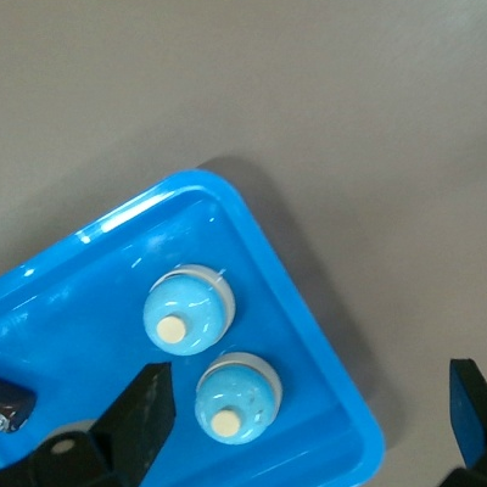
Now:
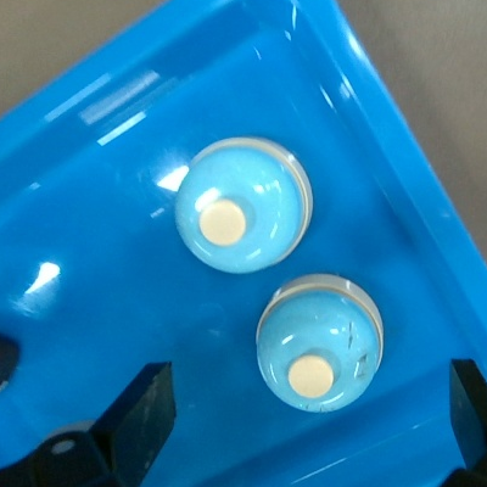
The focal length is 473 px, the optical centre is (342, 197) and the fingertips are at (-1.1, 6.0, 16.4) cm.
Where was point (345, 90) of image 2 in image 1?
[248, 248]
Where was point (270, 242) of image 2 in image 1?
[205, 334]
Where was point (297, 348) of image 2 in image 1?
[219, 404]
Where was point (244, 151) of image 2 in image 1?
[186, 281]
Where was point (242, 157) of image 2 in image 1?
[185, 285]
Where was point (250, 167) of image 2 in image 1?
[189, 291]
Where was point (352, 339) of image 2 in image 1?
[253, 399]
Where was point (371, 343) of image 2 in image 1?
[268, 401]
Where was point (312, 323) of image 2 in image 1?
[229, 388]
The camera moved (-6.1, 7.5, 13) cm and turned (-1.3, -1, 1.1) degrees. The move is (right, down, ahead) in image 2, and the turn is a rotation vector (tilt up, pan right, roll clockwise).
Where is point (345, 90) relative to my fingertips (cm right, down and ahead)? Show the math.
Same point in image 1: (248, 248)
Lens distortion: small
Corrected for the turn = (248, 248) rotated by (1.3, 1, -1.1) degrees = (258, 239)
Disparity in y = 239 - 90 = 149 px
Pixels from centre = 239 - 197 = 42 px
Depth = (focal length * move down - pixels from centre * move ahead) / disparity = (473 * 7.5 - 42 * 13) / 149 = (3547.5 - 546) / 149 = 3001.5 / 149 = 20.1 cm
Right of the camera = (x - centre x) * depth / focal length = (345 - 342) * 20.1 / 473 = 0.1 cm
Down from the camera = (y - centre y) * depth / focal length = (90 - 197) * 20.1 / 473 = -4.5 cm
Offset = (right, down, depth) - fingertips = (0.1, -4.5, 20.1) - (-1.1, 6.0, 16.4) = (1.2, -10.5, 3.7) cm
Between the fingers? no
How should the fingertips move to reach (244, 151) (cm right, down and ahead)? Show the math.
Same point in image 1: (186, 281)
Lens distortion: small
Corrected for the turn = (186, 281) rotated by (1.3, 1, -1.1) degrees = (197, 272)
Disparity in y = 272 - 151 = 121 px
Pixels from centre = 272 - 197 = 75 px
Depth = (focal length * move down - pixels from centre * move ahead) / disparity = (473 * 7.5 - 75 * 13) / 121 = (3547.5 - 975) / 121 = 2572.5 / 121 = 21.3 cm
Right of the camera = (x - centre x) * depth / focal length = (244 - 342) * 21.3 / 473 = -4.4 cm
Down from the camera = (y - centre y) * depth / focal length = (151 - 197) * 21.3 / 473 = -2.1 cm
Offset = (right, down, depth) - fingertips = (-4.4, -2.1, 21.3) - (-1.1, 6.0, 16.4) = (-3.3, -8.1, 4.9) cm
Between the fingers? no
